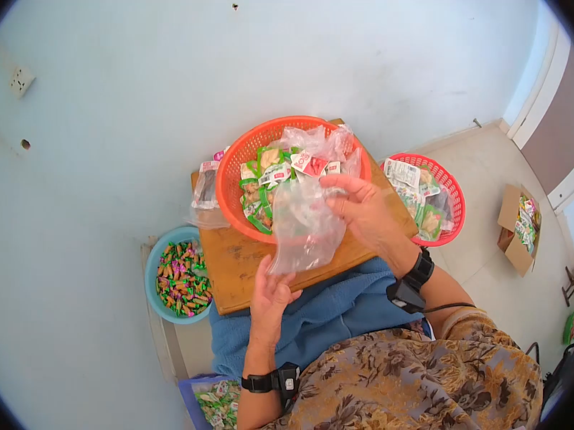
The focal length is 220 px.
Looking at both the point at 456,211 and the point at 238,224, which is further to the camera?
the point at 456,211

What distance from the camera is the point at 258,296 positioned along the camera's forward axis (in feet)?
1.164

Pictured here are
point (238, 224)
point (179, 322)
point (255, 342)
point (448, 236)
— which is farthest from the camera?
point (179, 322)

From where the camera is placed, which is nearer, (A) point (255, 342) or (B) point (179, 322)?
(A) point (255, 342)

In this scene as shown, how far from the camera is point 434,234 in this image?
65.2 cm

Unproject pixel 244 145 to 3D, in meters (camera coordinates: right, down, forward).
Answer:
(-0.122, -0.203, 0.614)

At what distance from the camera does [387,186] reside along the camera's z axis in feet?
2.057

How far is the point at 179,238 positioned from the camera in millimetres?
1078

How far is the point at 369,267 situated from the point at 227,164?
0.504 meters

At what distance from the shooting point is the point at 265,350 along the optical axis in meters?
0.311

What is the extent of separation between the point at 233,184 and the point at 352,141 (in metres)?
0.350

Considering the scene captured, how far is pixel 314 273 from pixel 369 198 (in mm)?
316

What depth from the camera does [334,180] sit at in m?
0.315

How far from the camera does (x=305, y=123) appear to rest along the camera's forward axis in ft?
2.042

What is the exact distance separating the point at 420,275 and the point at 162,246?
117.2 cm

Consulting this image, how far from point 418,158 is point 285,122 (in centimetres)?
57.4

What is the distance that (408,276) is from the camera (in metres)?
0.295

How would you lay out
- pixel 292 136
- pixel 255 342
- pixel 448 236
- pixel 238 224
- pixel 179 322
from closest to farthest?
pixel 255 342
pixel 238 224
pixel 292 136
pixel 448 236
pixel 179 322

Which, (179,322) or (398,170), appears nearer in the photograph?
(398,170)

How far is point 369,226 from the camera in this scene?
292 mm

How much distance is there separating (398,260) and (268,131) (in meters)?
0.512

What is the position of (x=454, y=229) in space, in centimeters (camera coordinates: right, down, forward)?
(61.6, 5.8, 63.4)

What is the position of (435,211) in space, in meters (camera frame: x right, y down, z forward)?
(0.536, -0.009, 0.663)
